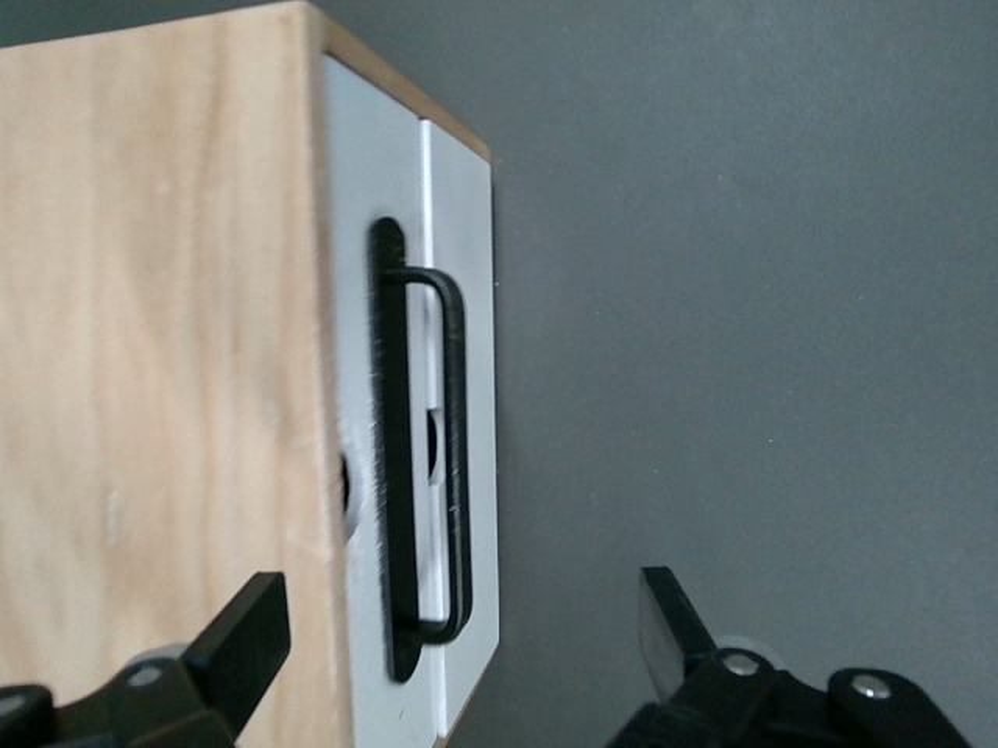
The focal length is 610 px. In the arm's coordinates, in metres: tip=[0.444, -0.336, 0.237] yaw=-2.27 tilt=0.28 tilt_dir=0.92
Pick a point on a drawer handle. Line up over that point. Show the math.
Drawer handle: pixel (414, 631)
Going straight down, the gripper lands at: (591, 436)
Offset right in the image ≈ -0.057 m
Offset up in the image ≈ -0.061 m
Image right, in the arm's axes = (cos(yaw), sin(yaw)) = (cos(-2.27), sin(-2.27)) = (-0.644, -0.765)
Image up, in the arm's axes = (-sin(yaw), cos(yaw)) = (0.765, -0.644)
Move = offset right * image right + offset up * image up = -0.057 * (-0.644, -0.765) + (-0.061) * (0.765, -0.644) = (-0.010, 0.083) m
Target = tip + move = (0.444, -0.336) + (-0.010, 0.083) = (0.434, -0.253) m
Length of the move = sqrt((-0.010)^2 + 0.083^2) = 0.084 m
Lined up already (within 0.02 m)? 0.084 >= 0.02, so no
